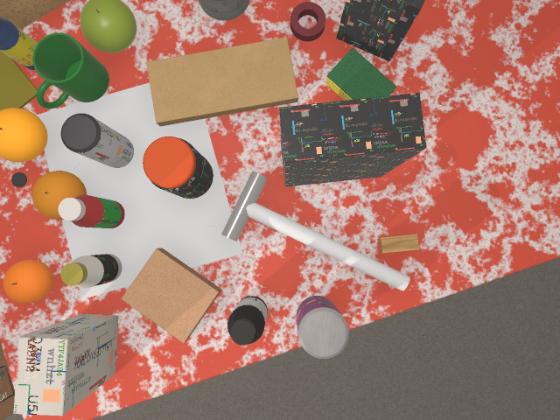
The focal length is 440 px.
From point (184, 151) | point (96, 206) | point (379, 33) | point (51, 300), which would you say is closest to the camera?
point (184, 151)

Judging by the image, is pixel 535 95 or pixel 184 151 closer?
pixel 184 151

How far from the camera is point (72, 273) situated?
0.576 meters

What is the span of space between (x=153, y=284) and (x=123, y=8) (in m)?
0.420

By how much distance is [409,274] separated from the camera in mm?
686

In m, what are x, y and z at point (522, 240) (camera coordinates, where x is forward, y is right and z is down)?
(0.687, 0.384, 0.048)

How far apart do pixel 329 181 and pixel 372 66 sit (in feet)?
0.616

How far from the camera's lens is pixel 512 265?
68.5 centimetres

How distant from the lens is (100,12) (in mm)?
640

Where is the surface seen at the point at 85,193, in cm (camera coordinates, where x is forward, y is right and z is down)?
(66.8, -29.9, -2.5)

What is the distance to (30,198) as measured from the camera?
2.300 ft

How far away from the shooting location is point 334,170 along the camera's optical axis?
564 mm

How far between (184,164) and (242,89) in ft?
0.628

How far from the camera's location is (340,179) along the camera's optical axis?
0.677 metres

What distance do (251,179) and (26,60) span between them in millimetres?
400

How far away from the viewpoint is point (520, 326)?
5.072ft

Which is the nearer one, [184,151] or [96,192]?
[184,151]
